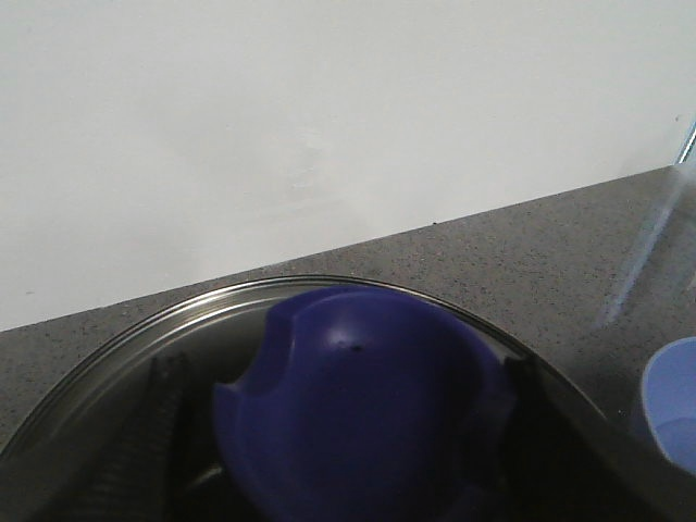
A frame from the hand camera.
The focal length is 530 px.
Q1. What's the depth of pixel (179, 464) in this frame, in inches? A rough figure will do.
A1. 4 in

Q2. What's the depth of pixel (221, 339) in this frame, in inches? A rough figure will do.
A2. 7 in

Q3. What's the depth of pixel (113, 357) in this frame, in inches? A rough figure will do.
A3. 7 in

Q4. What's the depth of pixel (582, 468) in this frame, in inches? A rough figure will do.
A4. 3 in

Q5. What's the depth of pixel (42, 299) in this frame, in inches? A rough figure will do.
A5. 14 in

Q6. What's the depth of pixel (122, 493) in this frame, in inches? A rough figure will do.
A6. 3 in

